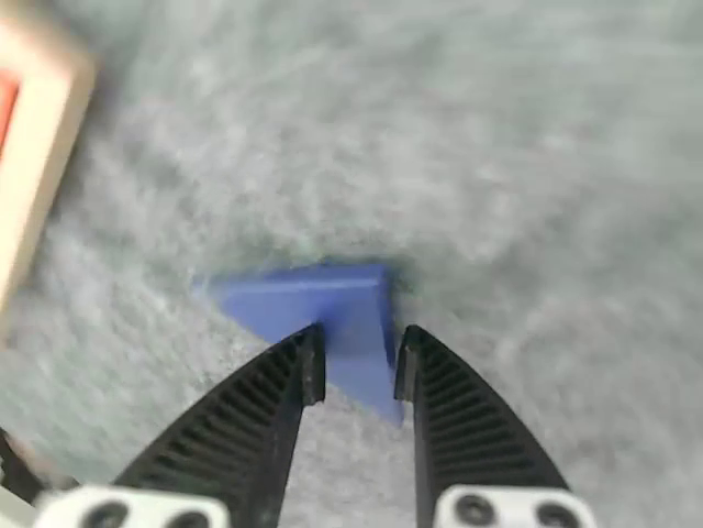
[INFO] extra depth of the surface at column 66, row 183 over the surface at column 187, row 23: 2.8 centimetres
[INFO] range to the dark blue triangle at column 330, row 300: 12.2 centimetres
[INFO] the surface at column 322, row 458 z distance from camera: 17.0 centimetres
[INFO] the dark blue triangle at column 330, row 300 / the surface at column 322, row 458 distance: 7.6 centimetres
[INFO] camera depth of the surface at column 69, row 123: 11.1 centimetres
